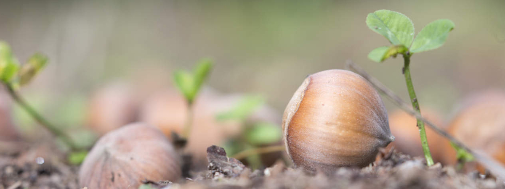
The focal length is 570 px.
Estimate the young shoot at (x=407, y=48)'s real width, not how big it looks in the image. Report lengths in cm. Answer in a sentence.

The width of the young shoot at (x=407, y=48) is 1.3 cm.

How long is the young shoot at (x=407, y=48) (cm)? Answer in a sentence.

Tip to tip, the young shoot at (x=407, y=48) measures about 2.7 cm.

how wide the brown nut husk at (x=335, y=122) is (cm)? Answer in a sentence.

Side to side, the width of the brown nut husk at (x=335, y=122) is about 1.8 cm.

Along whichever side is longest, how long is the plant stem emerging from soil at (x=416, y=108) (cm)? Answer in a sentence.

The estimate for the length of the plant stem emerging from soil at (x=416, y=108) is 2.0 cm.

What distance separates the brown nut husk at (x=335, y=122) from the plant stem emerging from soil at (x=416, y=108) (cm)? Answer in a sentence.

The plant stem emerging from soil at (x=416, y=108) lies at a distance from the brown nut husk at (x=335, y=122) of about 1.5 cm.

